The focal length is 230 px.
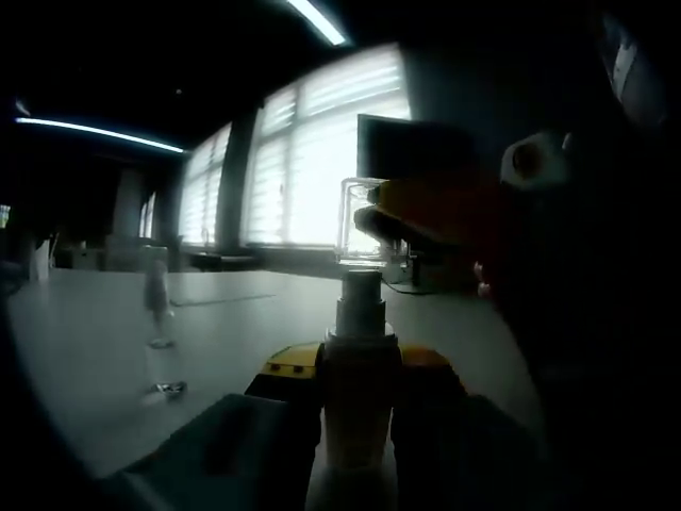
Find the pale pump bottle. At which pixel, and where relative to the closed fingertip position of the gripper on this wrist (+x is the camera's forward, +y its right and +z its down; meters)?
(356, 406), offset (-0.039, 0.007, 0.025)

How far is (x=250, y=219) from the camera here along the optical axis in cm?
205.5

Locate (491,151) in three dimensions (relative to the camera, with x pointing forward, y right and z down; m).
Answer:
(0.949, 0.785, -0.511)

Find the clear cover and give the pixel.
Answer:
(355, 233)

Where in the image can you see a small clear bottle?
(160, 303)

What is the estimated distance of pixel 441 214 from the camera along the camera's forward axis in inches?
2.56

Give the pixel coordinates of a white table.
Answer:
(97, 351)

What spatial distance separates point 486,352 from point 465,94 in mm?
1467

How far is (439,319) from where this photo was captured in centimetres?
37.1

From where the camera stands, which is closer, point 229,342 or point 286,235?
point 229,342

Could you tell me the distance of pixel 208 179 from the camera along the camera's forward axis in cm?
256.3

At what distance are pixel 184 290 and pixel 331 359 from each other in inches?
26.15

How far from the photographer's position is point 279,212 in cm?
184.9

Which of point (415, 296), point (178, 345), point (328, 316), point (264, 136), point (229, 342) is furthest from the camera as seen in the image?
point (264, 136)

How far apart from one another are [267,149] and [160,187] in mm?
3471

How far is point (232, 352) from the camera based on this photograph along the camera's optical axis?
21.9cm

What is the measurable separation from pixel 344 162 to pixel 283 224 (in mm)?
716

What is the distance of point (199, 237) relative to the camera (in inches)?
101.87

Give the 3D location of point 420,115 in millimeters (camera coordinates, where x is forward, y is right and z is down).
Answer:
(1184, 468, -823)

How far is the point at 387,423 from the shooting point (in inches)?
3.32

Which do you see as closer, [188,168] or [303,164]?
[303,164]
